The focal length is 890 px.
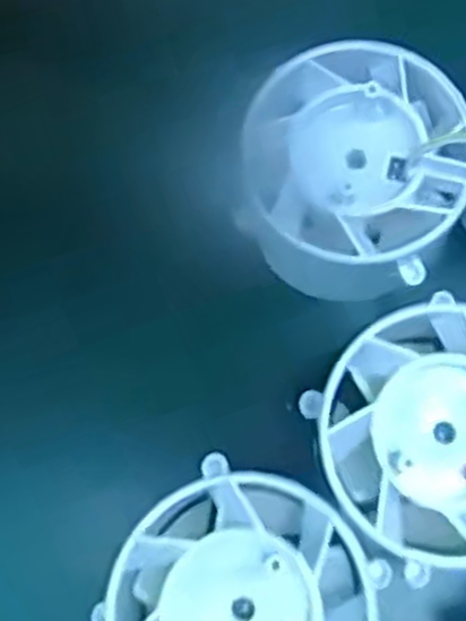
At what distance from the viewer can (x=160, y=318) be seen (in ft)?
0.740

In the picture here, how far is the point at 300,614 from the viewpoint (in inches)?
6.72

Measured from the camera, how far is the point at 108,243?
223 mm

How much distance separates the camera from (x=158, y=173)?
216 mm

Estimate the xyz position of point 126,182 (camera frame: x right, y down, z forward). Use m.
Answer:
(-0.026, -0.031, 0.217)

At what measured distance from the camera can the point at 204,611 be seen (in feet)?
0.570

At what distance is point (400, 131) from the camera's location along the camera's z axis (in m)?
0.186

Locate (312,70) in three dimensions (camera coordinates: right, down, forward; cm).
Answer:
(1.7, -5.2, 19.0)

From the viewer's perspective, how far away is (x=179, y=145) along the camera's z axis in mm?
212

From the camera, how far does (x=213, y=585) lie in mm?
174

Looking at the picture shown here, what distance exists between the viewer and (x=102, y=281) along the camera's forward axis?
0.226m
